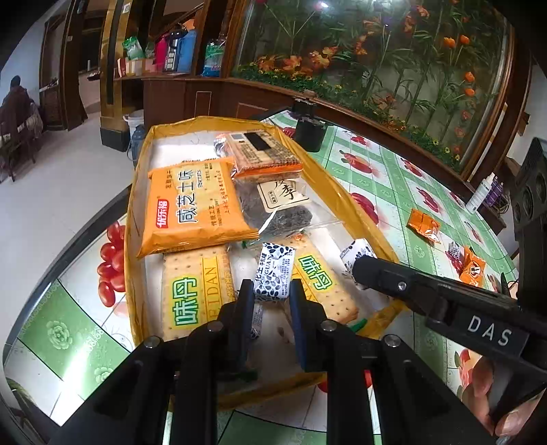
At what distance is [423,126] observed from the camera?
996mm

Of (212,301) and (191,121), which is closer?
(212,301)

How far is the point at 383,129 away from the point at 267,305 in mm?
1297

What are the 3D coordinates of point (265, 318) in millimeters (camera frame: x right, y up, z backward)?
(-5, -63, -143)

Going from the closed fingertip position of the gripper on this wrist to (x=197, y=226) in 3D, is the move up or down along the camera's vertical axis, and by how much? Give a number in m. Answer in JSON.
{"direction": "up", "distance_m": 0.037}

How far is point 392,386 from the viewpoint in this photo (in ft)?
0.146

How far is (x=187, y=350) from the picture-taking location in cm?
6.2

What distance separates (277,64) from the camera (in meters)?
1.008

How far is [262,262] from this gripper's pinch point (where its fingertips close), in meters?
0.018

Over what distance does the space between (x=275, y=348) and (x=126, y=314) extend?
0.360 feet

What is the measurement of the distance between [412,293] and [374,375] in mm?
45

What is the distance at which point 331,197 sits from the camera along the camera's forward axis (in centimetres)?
21.6

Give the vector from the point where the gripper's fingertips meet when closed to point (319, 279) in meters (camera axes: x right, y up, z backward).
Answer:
(0.036, -0.002, -0.022)

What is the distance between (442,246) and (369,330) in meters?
0.280

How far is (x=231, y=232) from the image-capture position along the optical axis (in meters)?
0.133

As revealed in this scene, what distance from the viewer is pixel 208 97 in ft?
3.778

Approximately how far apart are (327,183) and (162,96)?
1.471 meters

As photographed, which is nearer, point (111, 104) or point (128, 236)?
point (128, 236)

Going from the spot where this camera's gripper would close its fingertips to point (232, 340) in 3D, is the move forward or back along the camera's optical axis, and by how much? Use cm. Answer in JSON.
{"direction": "back", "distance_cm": 5.8}

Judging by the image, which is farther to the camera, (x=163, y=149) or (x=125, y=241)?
(x=163, y=149)

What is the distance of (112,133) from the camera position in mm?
1447

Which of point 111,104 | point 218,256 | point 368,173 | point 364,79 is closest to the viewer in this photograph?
point 218,256

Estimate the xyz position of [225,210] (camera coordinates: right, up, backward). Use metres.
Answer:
(-0.031, 0.013, -0.140)

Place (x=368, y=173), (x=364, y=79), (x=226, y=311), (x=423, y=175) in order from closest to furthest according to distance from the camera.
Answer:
(x=226, y=311)
(x=368, y=173)
(x=423, y=175)
(x=364, y=79)

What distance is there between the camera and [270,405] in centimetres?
10.1

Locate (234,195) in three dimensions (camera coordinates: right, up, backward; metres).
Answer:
(-0.027, 0.026, -0.152)
